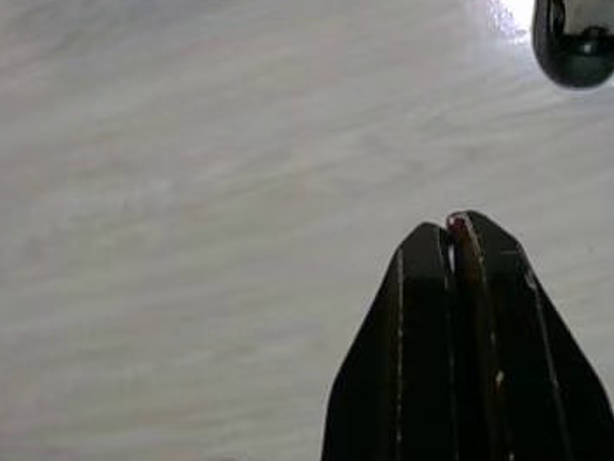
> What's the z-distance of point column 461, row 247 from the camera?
Approx. 9 cm
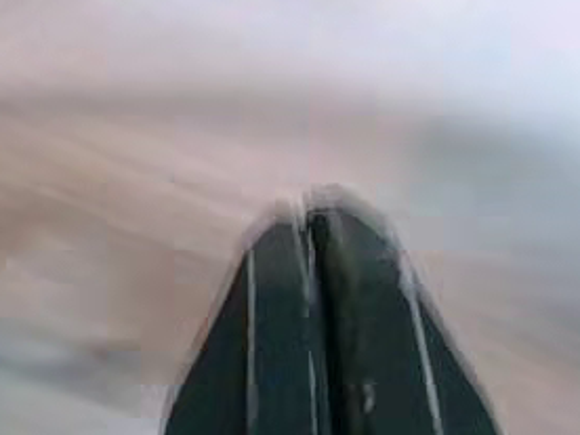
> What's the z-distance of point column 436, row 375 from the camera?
Approx. 8 cm
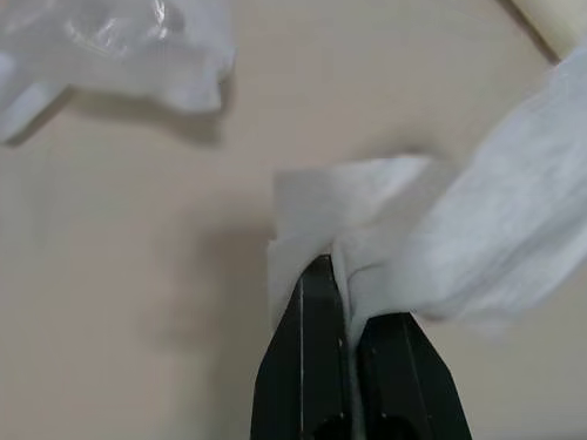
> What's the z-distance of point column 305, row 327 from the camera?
Approx. 8 cm
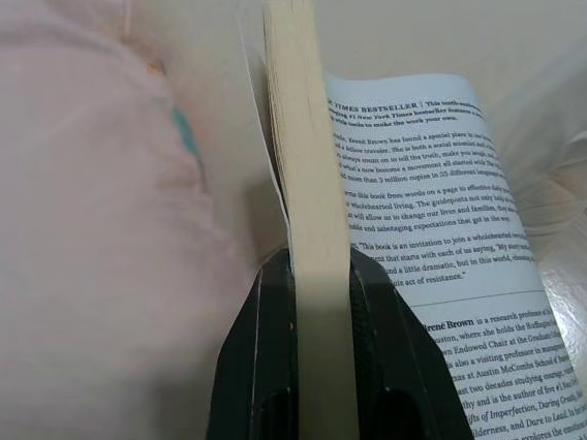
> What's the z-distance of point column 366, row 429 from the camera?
Approx. 7 cm
